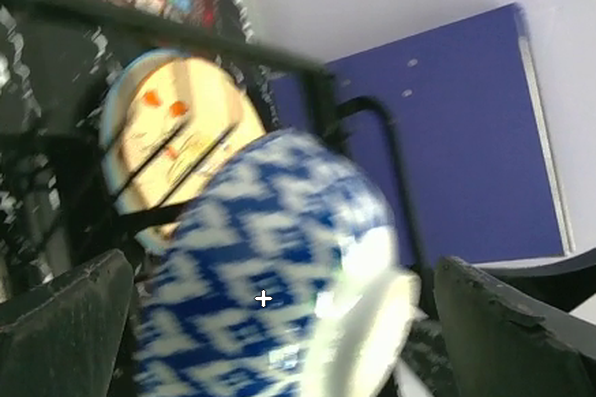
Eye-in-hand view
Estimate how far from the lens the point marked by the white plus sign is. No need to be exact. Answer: Its depth is about 15 centimetres.
